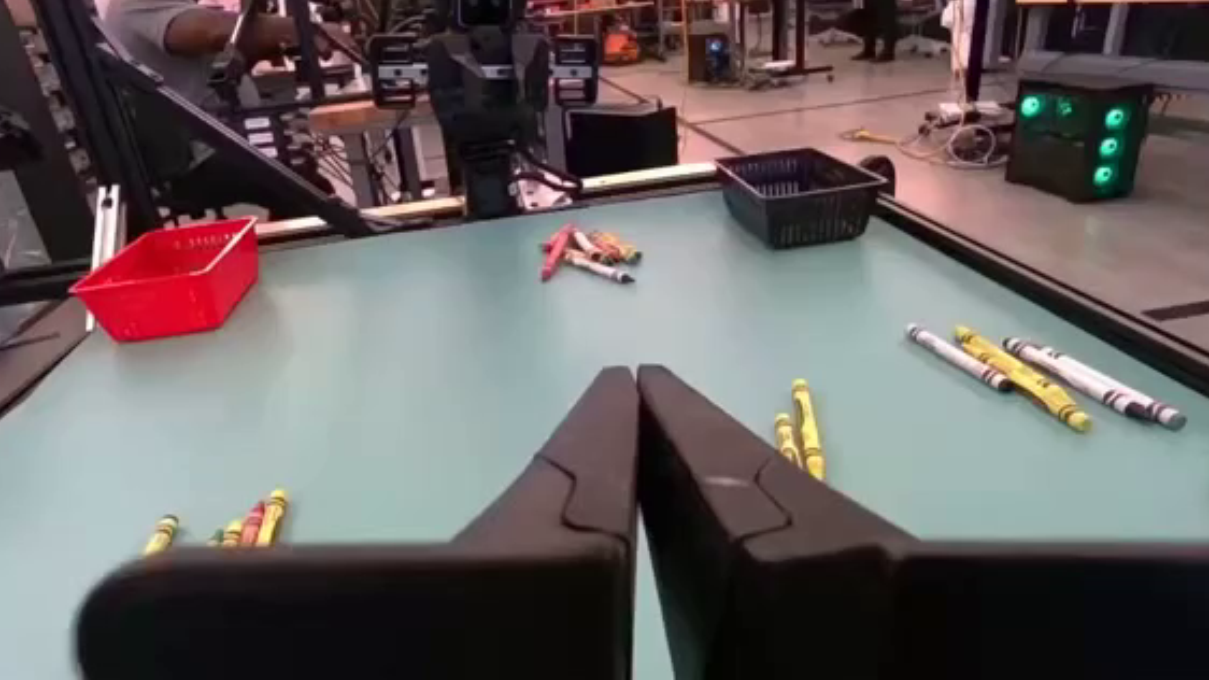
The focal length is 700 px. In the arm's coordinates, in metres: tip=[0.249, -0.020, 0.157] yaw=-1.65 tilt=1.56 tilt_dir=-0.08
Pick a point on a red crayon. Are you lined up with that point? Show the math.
Red crayon: at (259, 508)
Where the gripper would land if lowered straight down: below the image
Error right in the image ≈ -0.183 m
Error up in the image ≈ 0.197 m
Image right, in the arm's axes = (cos(yaw), sin(yaw)) = (cos(-1.65), sin(-1.65)) = (-0.079, -0.997)
Image up, in the arm's axes = (-sin(yaw), cos(yaw)) = (0.997, -0.079)
Move = error right · image right + error up · image up = -0.183 · (-0.079, -0.997) + 0.197 · (0.997, -0.079) = (0.211, 0.167) m
New position = tip + move = (0.249, -0.020) + (0.211, 0.167) = (0.460, 0.147) m
Distance to move = √(0.211² + 0.167²) = 0.269 m
Lined up (within 0.02 m)? 0.269 ≥ 0.02, so no
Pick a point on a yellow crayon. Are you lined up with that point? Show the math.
Yellow crayon: at (1044, 392)
Where the gripper would land if lowered straight down: below the image
Error right in the image ≈ 0.234 m
Error up in the image ≈ 0.236 m
Image right, in the arm's axes = (cos(yaw), sin(yaw)) = (cos(-1.65), sin(-1.65)) = (-0.079, -0.997)
Image up, in the arm's axes = (-sin(yaw), cos(yaw)) = (0.997, -0.079)
Move = error right · image right + error up · image up = 0.234 · (-0.079, -0.997) + 0.236 · (0.997, -0.079) = (0.217, -0.252) m
New position = tip + move = (0.249, -0.020) + (0.217, -0.252) = (0.466, -0.272) m
Distance to move = √(0.217² + (-0.252)²) = 0.333 m
Lined up (within 0.02 m)? 0.333 ≥ 0.02, so no
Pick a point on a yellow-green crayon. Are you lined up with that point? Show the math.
Yellow-green crayon: at (164, 532)
Where the gripper would land if lowered straight down: below the image
Error right in the image ≈ -0.230 m
Error up in the image ≈ 0.188 m
Image right, in the arm's axes = (cos(yaw), sin(yaw)) = (cos(-1.65), sin(-1.65)) = (-0.079, -0.997)
Image up, in the arm's axes = (-sin(yaw), cos(yaw)) = (0.997, -0.079)
Move = error right · image right + error up · image up = -0.230 · (-0.079, -0.997) + 0.188 · (0.997, -0.079) = (0.206, 0.214) m
New position = tip + move = (0.249, -0.020) + (0.206, 0.214) = (0.455, 0.194) m
Distance to move = √(0.206² + 0.214²) = 0.297 m
Lined up (within 0.02 m)? 0.297 ≥ 0.02, so no
